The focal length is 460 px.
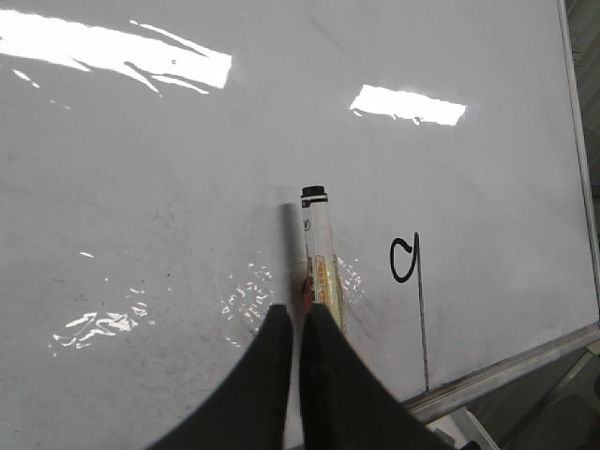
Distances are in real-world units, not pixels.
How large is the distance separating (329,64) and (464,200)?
0.179 m

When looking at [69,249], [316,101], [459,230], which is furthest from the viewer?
[459,230]

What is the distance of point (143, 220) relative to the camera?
0.211 meters

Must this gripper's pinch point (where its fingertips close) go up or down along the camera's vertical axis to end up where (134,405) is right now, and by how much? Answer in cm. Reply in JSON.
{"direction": "down", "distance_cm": 5.3}

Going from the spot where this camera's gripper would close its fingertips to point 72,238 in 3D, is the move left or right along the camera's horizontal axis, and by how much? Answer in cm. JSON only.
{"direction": "left", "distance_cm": 9.4}

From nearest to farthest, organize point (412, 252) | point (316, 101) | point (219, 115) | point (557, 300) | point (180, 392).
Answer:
1. point (180, 392)
2. point (219, 115)
3. point (316, 101)
4. point (412, 252)
5. point (557, 300)

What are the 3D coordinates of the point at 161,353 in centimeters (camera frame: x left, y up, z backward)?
(6.3, -6.7, -21.1)

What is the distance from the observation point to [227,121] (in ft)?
0.798

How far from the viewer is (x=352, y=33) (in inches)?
12.65

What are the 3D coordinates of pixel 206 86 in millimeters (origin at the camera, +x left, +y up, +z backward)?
(48, 61, -237)

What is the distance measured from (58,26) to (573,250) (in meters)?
0.556

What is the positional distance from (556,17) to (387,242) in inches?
17.71

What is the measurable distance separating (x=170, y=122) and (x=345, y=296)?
15.0 centimetres

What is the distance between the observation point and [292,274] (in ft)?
0.863

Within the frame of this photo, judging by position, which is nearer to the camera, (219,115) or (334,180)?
(219,115)

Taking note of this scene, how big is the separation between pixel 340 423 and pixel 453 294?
332mm

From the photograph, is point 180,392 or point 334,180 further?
point 334,180

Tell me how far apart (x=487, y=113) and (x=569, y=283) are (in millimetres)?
227

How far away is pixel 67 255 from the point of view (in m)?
0.190

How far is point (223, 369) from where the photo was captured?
0.230 metres

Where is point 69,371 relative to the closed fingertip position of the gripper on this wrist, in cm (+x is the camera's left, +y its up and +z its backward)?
(9.2, -3.3, -7.1)

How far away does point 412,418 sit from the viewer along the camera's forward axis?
0.230 feet

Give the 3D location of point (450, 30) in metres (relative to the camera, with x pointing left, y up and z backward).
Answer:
(-0.133, 0.156, -0.412)

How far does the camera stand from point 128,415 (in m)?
0.199

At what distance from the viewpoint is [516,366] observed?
423mm

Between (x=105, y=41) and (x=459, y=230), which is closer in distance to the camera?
(x=105, y=41)

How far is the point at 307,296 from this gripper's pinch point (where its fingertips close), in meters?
0.153
